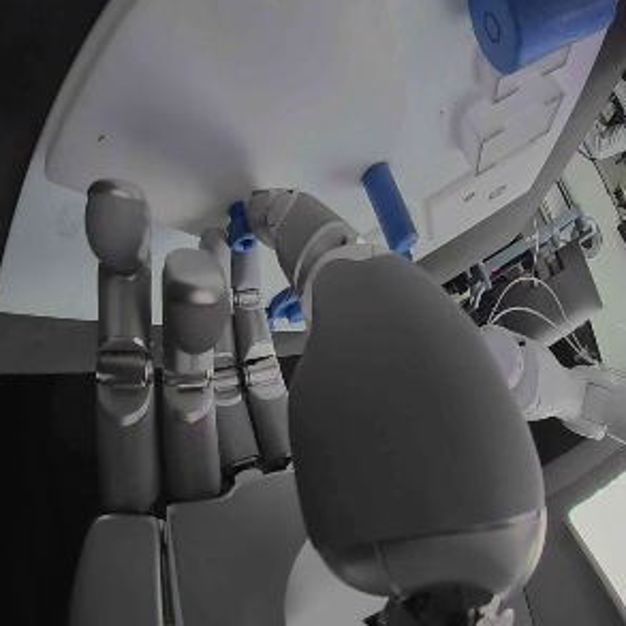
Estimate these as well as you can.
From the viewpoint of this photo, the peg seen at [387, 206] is 5 inches away.
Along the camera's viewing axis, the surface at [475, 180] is 8 inches out.
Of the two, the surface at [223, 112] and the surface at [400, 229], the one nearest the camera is the surface at [223, 112].
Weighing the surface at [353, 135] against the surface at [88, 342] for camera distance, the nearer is the surface at [353, 135].
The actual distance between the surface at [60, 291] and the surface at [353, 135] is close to 7 inches.
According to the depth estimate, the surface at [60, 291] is 5 inches from the camera.
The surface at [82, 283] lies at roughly 5 inches from the camera.
